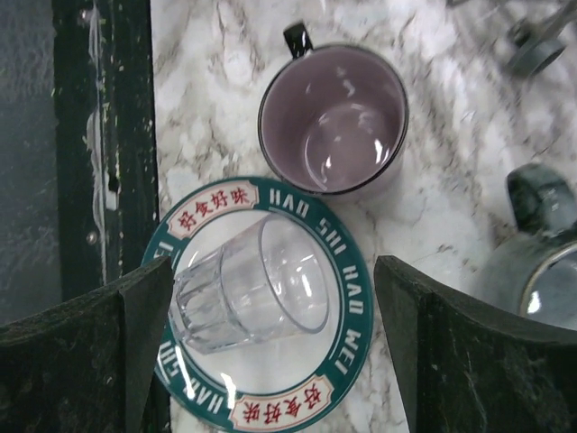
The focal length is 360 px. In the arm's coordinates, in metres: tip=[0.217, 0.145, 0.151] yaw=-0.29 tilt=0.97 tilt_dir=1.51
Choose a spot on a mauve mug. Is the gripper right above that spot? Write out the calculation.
Mauve mug: pixel (334, 113)
Where the gripper would land: (330, 250)
Offset right in the picture ≈ 0.002 m
Offset up in the picture ≈ 0.107 m
Picture right, in the arm's axes = (cos(yaw), sin(yaw)) = (cos(-0.29), sin(-0.29)) = (0.958, -0.286)
Picture up, in the arm's axes = (-sin(yaw), cos(yaw)) = (0.286, 0.958)
Move = offset right · picture right + offset up · picture up = 0.002 · (0.958, -0.286) + 0.107 · (0.286, 0.958) = (0.033, 0.102) m
New position = tip + move = (0.217, 0.145) + (0.033, 0.102) = (0.250, 0.247) m
Distance to move = √(0.033² + 0.102²) = 0.107 m
Lined up (within 0.02 m)? 0.107 ≥ 0.02, so no
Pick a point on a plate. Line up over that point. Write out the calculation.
Plate: pixel (279, 385)
Where the gripper would land: (330, 250)
Offset right in the picture ≈ -0.042 m
Offset up in the picture ≈ -0.107 m
Picture right, in the arm's axes = (cos(yaw), sin(yaw)) = (cos(-0.29), sin(-0.29)) = (0.958, -0.286)
Picture up, in the arm's axes = (-sin(yaw), cos(yaw)) = (0.286, 0.958)
Move = offset right · picture right + offset up · picture up = -0.042 · (0.958, -0.286) + (-0.107) · (0.286, 0.958) = (-0.071, -0.090) m
New position = tip + move = (0.217, 0.145) + (-0.071, -0.090) = (0.146, 0.055) m
Distance to move = √((-0.071)² + (-0.090)²) = 0.115 m
Lined up before moving (within 0.02 m)? 0.115 ≥ 0.02, so no
